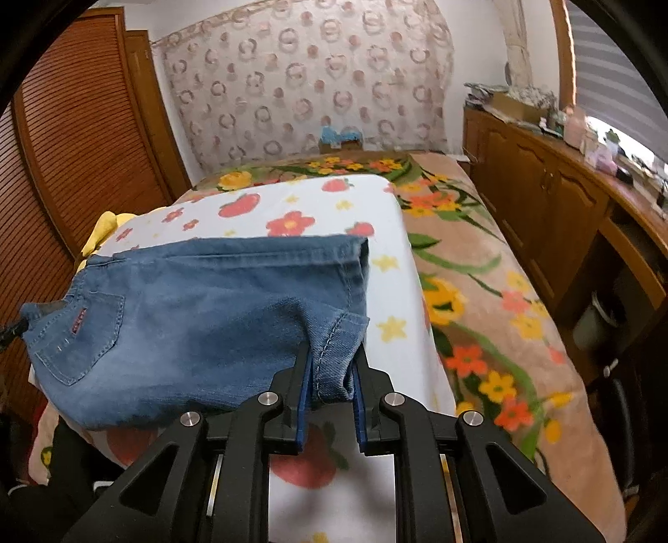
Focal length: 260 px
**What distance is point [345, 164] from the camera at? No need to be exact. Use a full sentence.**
From the viewpoint of this photo, point [345, 164] is 123 centimetres away.

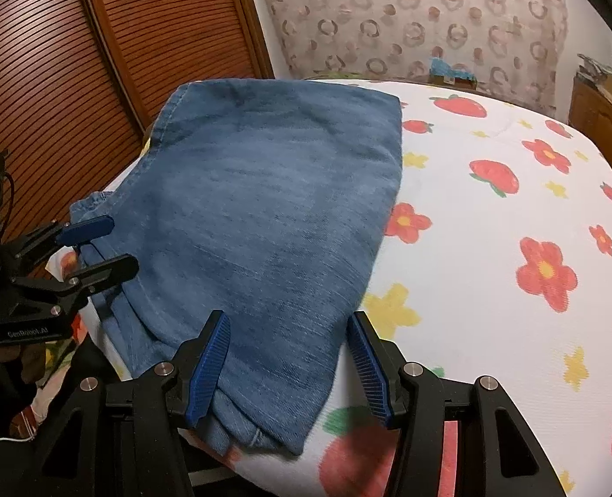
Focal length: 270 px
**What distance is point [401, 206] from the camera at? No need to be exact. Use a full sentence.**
From the viewpoint of this photo, point [401, 206] is 18 centimetres away.

